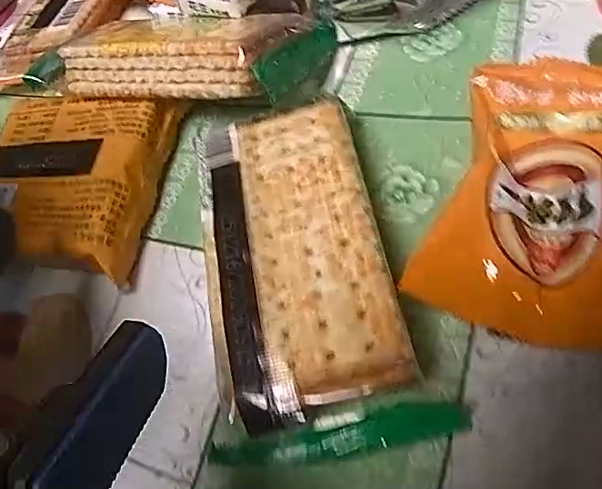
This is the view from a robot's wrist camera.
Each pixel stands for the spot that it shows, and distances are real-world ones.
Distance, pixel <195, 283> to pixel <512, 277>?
91 millimeters

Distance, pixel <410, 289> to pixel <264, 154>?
58 millimeters

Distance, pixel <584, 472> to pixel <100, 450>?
102 millimeters

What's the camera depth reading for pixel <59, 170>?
184 millimeters

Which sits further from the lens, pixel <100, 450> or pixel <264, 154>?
Pixel <264, 154>

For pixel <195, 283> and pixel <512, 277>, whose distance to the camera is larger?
Pixel <195, 283>

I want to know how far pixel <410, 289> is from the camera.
133 millimeters

